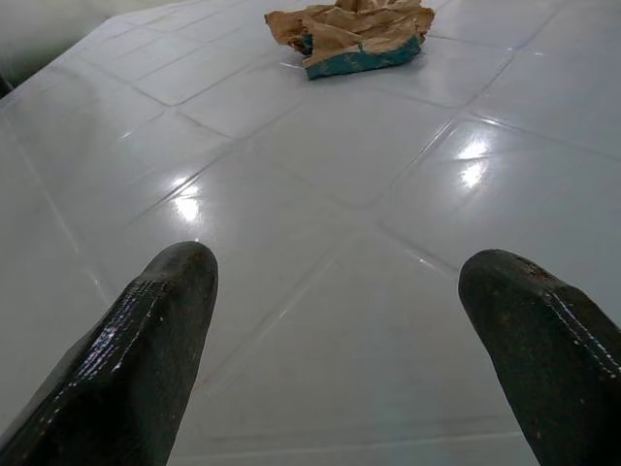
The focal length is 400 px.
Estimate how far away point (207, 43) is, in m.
0.465
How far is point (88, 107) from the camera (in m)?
0.371
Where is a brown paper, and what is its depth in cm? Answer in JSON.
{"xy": [352, 35], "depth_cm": 34.4}
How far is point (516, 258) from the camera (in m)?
0.087
